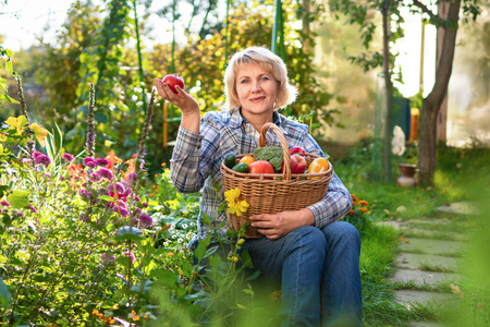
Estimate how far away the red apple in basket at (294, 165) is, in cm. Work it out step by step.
Endpoints: (282, 164), (306, 164)
Actual size ≈ 8.1 cm
Apparent size = 306 - 282 = 24 px
Focal length ≈ 510 px
Distance = focal length · actual size / apparent size = 510 · 8.1 / 24 = 172.1 cm
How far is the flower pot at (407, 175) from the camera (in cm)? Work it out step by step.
Endpoints: (406, 163), (406, 187)
Actual size ≈ 25.8 cm
Apparent size = 187 - 163 = 24 px
Distance = focal length · actual size / apparent size = 510 · 25.8 / 24 = 548.2 cm
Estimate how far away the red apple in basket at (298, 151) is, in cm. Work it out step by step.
Endpoints: (289, 150), (305, 151)
Actual size ≈ 5.7 cm
Apparent size = √((305 - 289)² + (151 - 150)²) = 16 px
Distance = focal length · actual size / apparent size = 510 · 5.7 / 16 = 181.7 cm
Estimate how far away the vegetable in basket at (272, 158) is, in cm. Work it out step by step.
Endpoints: (253, 156), (283, 156)
Actual size ≈ 9.9 cm
Apparent size = 283 - 253 = 30 px
Distance = focal length · actual size / apparent size = 510 · 9.9 / 30 = 168.3 cm
